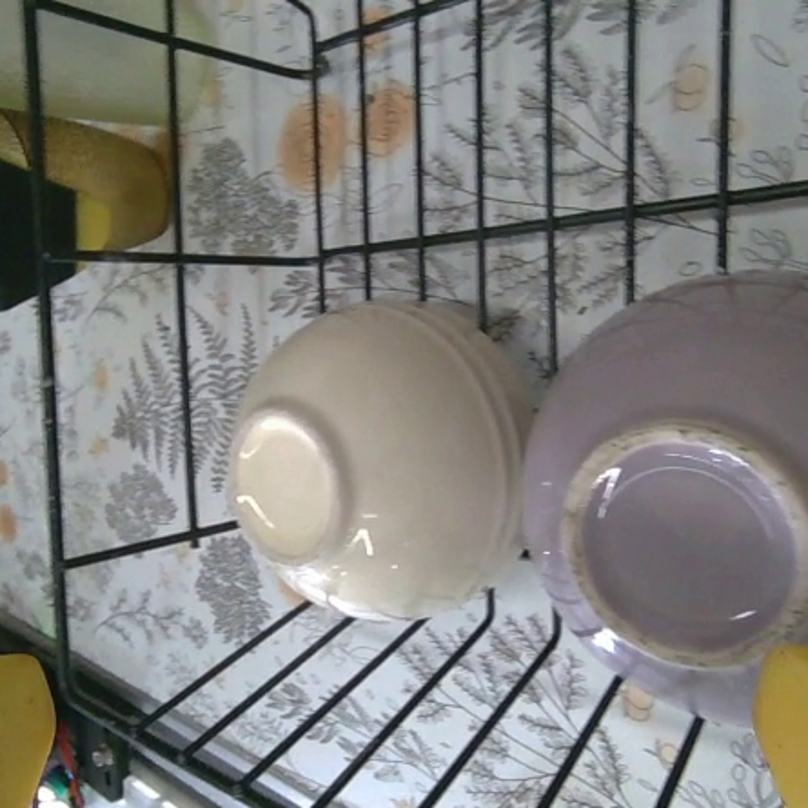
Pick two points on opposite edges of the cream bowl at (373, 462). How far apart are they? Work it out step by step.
Actual span: about 10.0 cm
Edge pixels: (363, 617), (394, 303)
Span in the image = sqrt((394 - 363)^2 + (617 - 303)^2) = 316 px
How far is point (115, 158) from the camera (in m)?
0.341
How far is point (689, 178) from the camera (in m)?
0.219
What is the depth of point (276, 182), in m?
0.329
